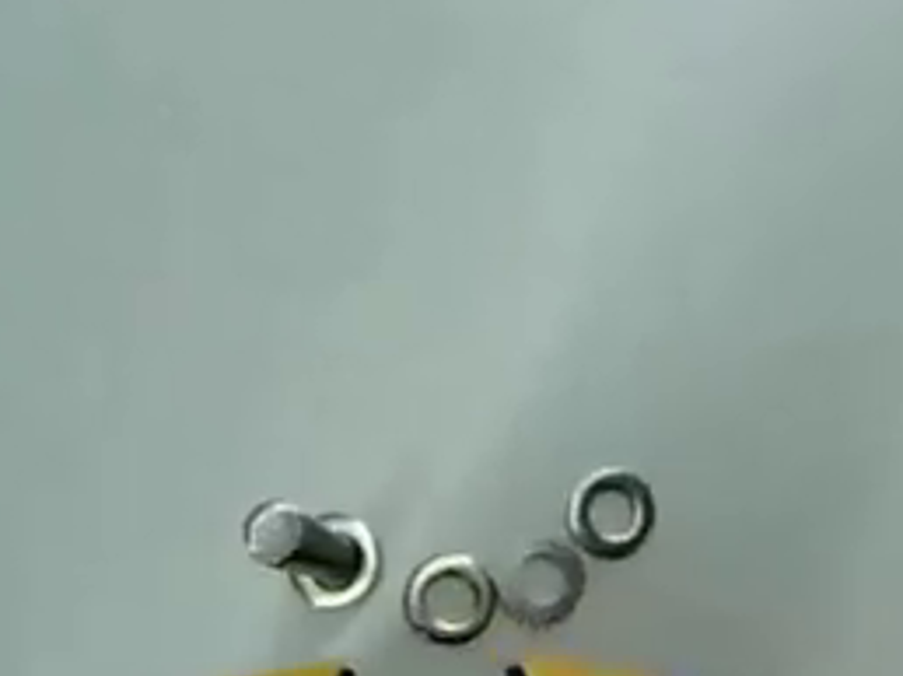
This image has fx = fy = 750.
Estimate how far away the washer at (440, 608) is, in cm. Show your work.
Actual size ≈ 2.0 cm
Opposite edges: (418, 632), (482, 567)
Size in the image = √((482 − 418)² + (632 − 567)²) = 91 px
Depth = focal length × actual size ÷ size in the image = 750 × 2.0 ÷ 91 = 16.5 cm
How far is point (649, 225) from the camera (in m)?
0.185
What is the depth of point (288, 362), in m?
0.177
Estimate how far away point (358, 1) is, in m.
0.218
